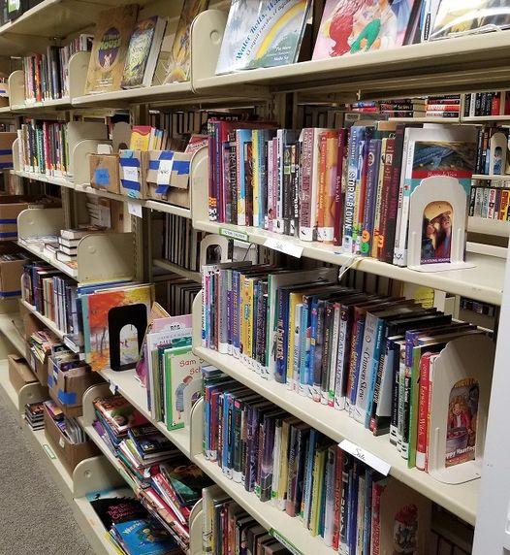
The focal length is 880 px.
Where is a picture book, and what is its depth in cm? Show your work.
Position in the image: (110, 48)
Edge pixels: (97, 92), (122, 6)
Apparent size = sqrt((122 - 97)**2 + (92 - 6)**2) = 90 px
Actual size ~ 25.6 cm
Distance from the camera = focal length * actual size / apparent size = 880 * 25.6 / 90 = 250.3 cm
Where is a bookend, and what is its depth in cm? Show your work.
Position in the image: (460, 408)
Edge pixels: (450, 482), (469, 337)
Apparent size = sqrt((469 - 450)**2 + (482 - 337)**2) = 146 px
Actual size ~ 24.4 cm
Distance from the camera = focal length * actual size / apparent size = 880 * 24.4 / 146 = 147.1 cm
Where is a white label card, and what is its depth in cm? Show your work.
Position in the image: (366, 457)
Edge pixels: (340, 441), (389, 472)
Apparent size = sqrt((389 - 340)**2 + (472 - 441)**2) = 58 px
Actual size ~ 9.8 cm
Distance from the camera = focal length * actual size / apparent size = 880 * 9.8 / 58 = 148.7 cm
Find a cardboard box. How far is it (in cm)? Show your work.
Position in the image: (66, 445)
Edge pixels: (45, 425), (83, 460)
Apparent size = sqrt((83 - 45)**2 + (460 - 425)**2) = 52 px
Actual size ~ 17.4 cm
Distance from the camera = focal length * actual size / apparent size = 880 * 17.4 / 52 = 294.5 cm
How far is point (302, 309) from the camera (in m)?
1.716
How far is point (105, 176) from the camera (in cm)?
239.2
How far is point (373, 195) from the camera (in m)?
1.509
